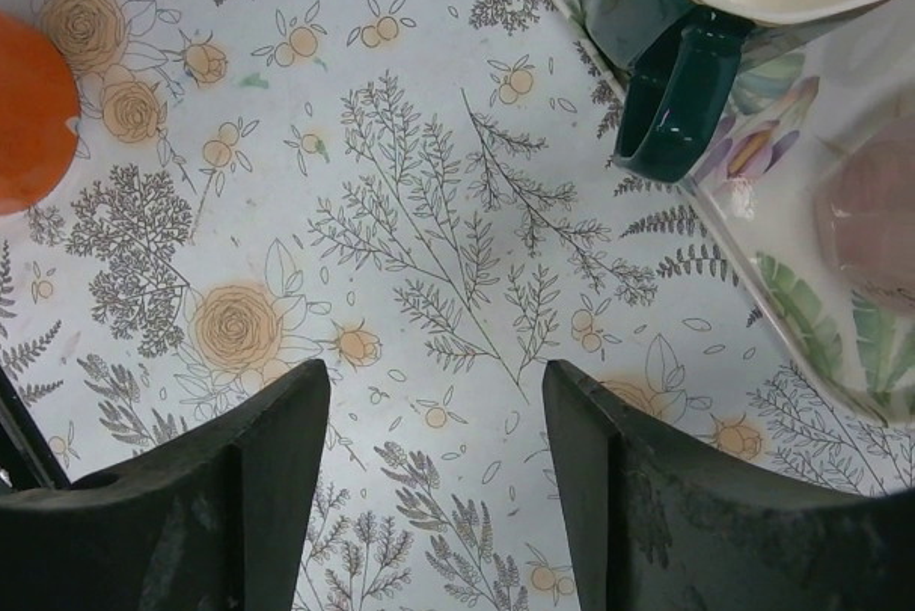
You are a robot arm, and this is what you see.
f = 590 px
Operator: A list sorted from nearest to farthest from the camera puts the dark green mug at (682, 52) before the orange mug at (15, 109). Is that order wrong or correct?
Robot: correct
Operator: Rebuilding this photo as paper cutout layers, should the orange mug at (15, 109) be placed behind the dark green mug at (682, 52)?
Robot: yes
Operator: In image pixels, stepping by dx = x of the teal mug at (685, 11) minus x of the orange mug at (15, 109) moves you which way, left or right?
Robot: right
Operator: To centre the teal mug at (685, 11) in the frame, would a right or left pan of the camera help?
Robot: right
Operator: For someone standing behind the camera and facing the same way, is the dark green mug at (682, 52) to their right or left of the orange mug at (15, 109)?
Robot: right
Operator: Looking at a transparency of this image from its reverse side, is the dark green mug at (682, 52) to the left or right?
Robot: left
